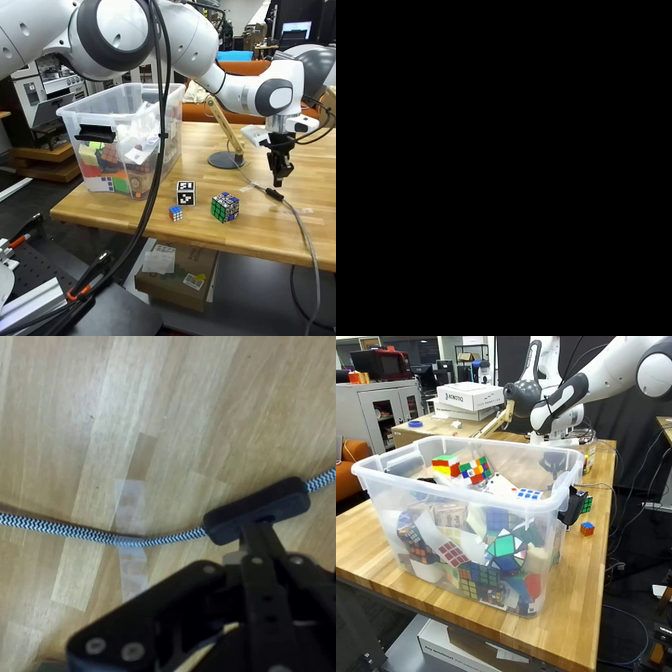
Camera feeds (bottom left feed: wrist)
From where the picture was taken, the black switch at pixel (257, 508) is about 173 millimetres away.
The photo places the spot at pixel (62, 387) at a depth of 186 millimetres.
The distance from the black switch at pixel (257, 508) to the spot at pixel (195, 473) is 40 millimetres.
